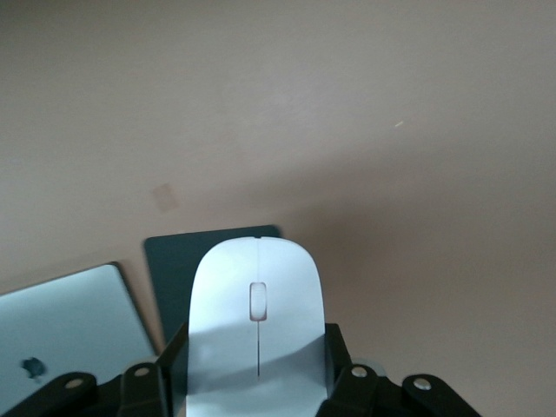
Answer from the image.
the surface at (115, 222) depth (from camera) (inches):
15.2
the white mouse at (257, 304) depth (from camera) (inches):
5.5
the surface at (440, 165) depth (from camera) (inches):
13.8
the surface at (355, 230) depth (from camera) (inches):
14.6
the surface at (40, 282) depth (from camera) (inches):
16.0
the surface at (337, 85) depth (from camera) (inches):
13.4
